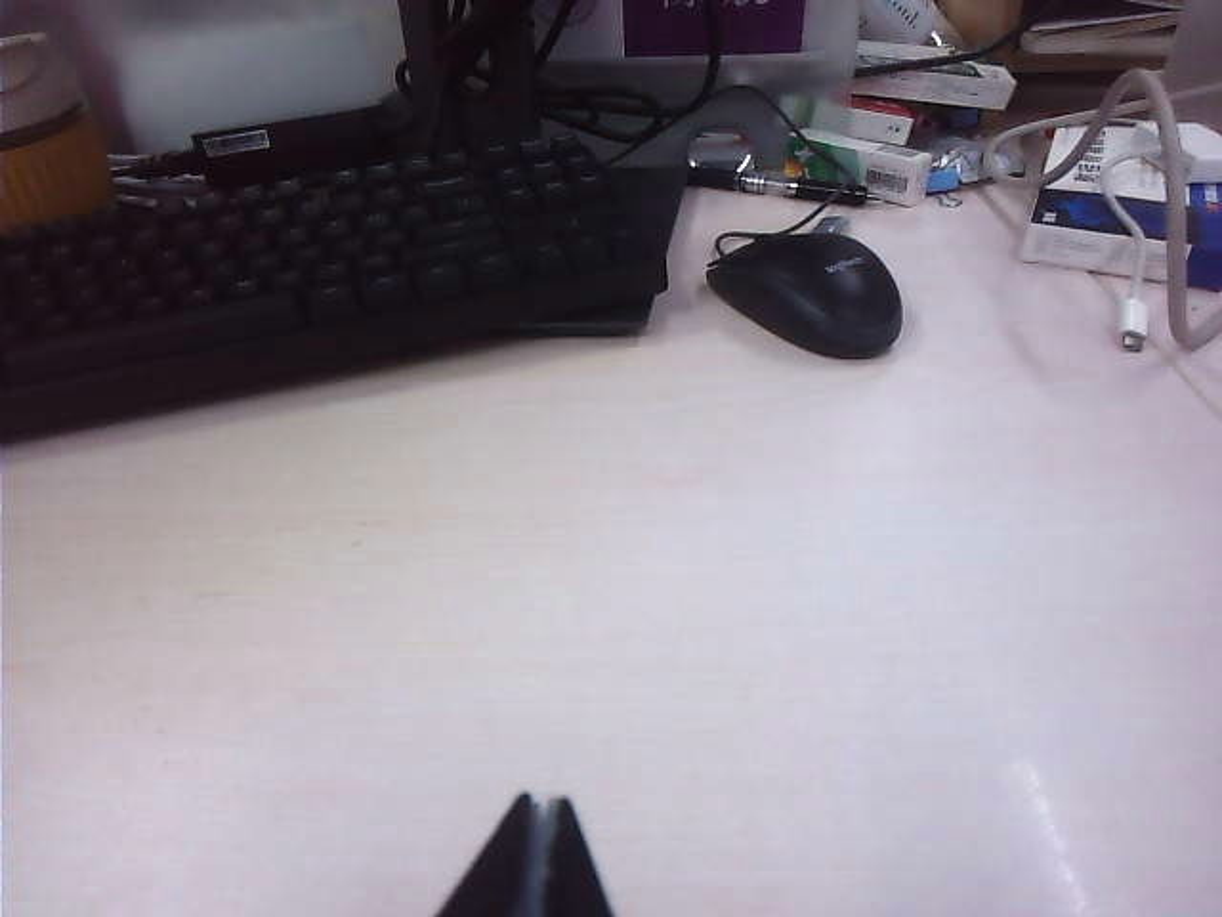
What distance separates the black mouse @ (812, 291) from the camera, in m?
0.391 meters
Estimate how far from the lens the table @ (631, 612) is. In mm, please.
279 millimeters
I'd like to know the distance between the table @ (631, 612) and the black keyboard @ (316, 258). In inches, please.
9.4 inches
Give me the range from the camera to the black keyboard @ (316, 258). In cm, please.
40.4 centimeters
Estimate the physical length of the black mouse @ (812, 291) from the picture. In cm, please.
9.0 centimeters
